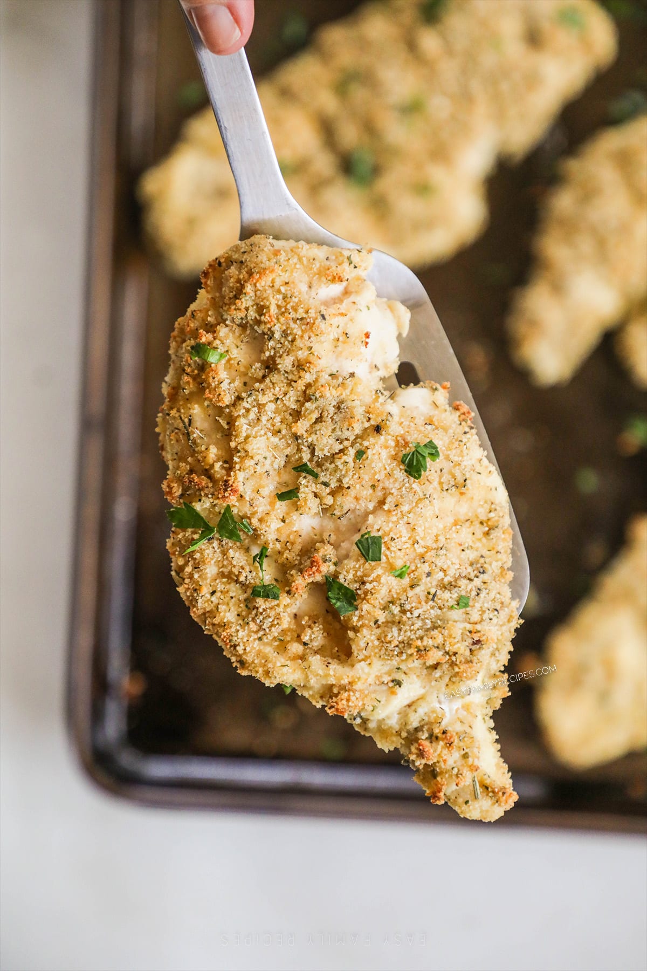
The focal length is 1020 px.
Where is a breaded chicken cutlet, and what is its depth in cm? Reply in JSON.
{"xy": [338, 513], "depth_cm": 25.3}
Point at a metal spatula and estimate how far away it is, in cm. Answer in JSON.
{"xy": [297, 224], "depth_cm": 28.1}
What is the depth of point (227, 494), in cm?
25.0
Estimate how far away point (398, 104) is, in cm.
37.7
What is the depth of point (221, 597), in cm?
26.0
